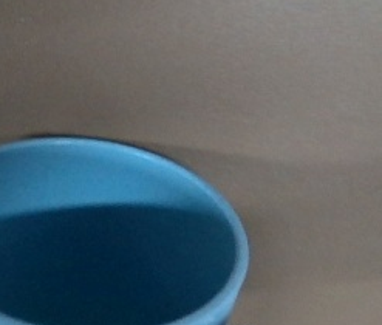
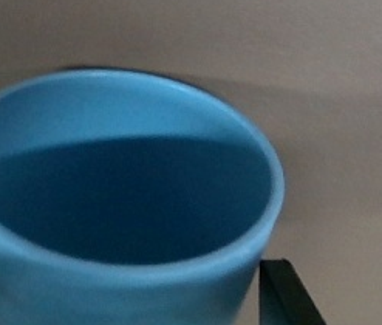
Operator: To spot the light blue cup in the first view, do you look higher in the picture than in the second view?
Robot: no
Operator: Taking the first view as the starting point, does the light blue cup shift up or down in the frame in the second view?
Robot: up
